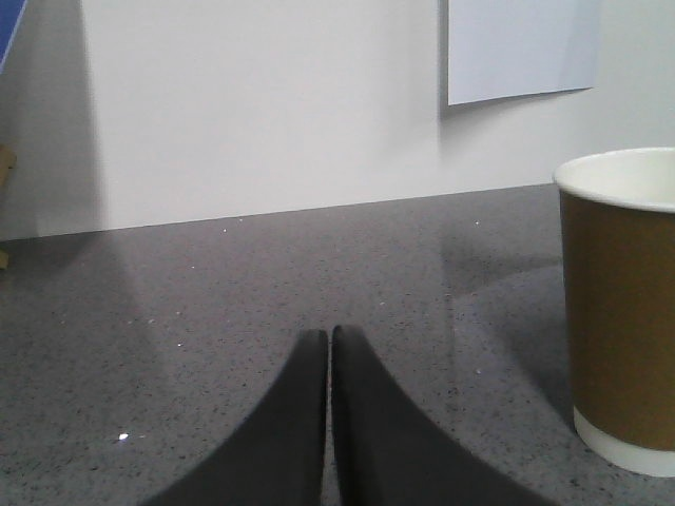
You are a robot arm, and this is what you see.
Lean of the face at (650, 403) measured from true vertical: 4°
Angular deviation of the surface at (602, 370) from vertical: 5°
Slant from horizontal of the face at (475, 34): 90°
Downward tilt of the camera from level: 22°
